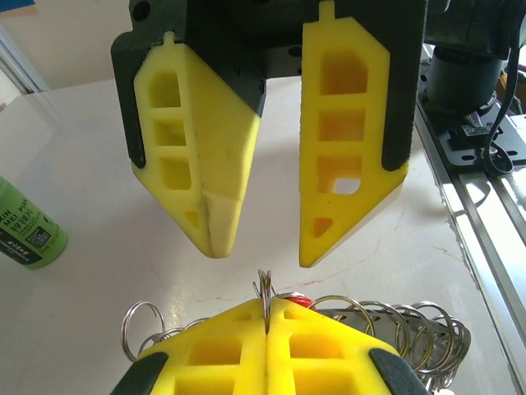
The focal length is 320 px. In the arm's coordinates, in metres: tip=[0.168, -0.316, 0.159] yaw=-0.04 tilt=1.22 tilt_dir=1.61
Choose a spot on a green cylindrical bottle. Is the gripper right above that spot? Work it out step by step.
Green cylindrical bottle: pixel (34, 240)
Going straight down, the gripper lands: below the picture
Offset right in the picture ≈ -0.252 m
Offset up in the picture ≈ 0.141 m
Picture right, in the arm's axes = (cos(yaw), sin(yaw)) = (cos(-0.04), sin(-0.04)) = (0.999, -0.040)
Picture up, in the arm's axes = (-sin(yaw), cos(yaw)) = (0.040, 0.999)
Move = offset right · picture right + offset up · picture up = -0.252 · (0.999, -0.040) + 0.141 · (0.040, 0.999) = (-0.246, 0.151) m
Target = tip + move = (0.168, -0.316) + (-0.246, 0.151) = (-0.078, -0.165) m
Length of the move = √((-0.246)² + 0.151²) = 0.289 m
Lined up (within 0.02 m)? 0.289 ≥ 0.02, so no
